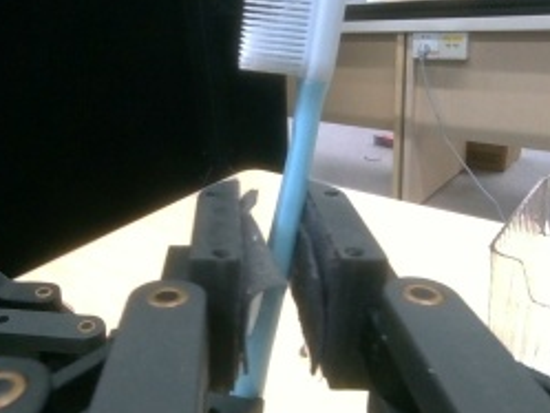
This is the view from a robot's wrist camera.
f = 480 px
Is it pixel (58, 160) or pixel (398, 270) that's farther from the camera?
Pixel (58, 160).
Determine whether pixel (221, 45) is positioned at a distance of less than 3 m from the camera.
Yes.
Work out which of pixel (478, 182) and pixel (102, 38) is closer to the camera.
Pixel (102, 38).
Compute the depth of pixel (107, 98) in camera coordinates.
~1.31 m.
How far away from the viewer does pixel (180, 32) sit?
~1.44 m.
